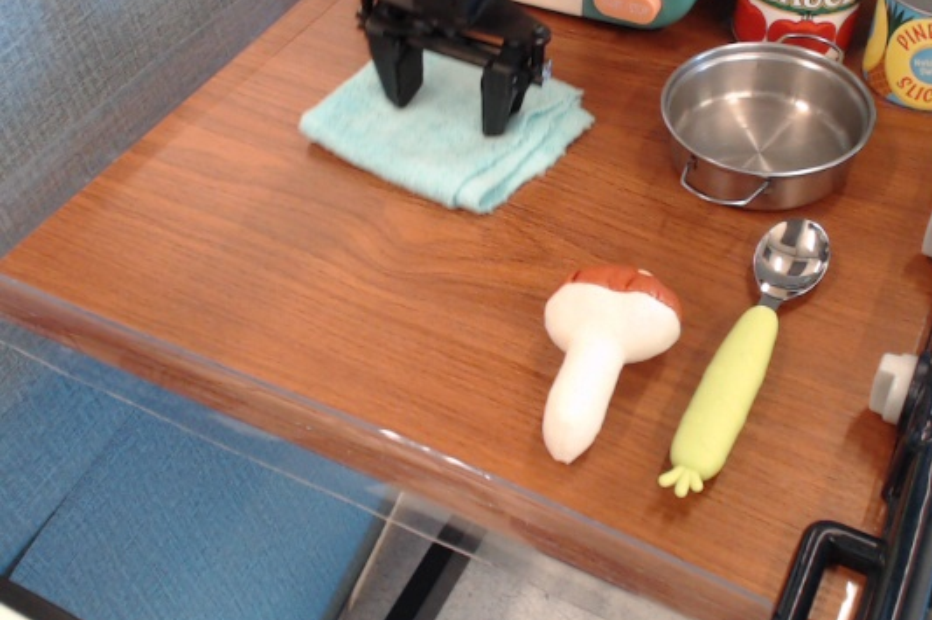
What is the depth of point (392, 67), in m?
0.530
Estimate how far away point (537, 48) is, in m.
0.500
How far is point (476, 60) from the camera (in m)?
0.517
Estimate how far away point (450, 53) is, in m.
0.521
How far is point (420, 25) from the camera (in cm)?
52.5
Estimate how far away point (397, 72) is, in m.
0.537
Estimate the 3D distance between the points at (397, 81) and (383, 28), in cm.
3.2
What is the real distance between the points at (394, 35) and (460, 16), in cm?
4.4
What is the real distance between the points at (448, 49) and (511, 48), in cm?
3.6
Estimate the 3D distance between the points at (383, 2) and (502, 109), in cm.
8.0
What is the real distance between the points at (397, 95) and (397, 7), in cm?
5.2
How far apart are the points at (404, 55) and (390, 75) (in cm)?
1.5
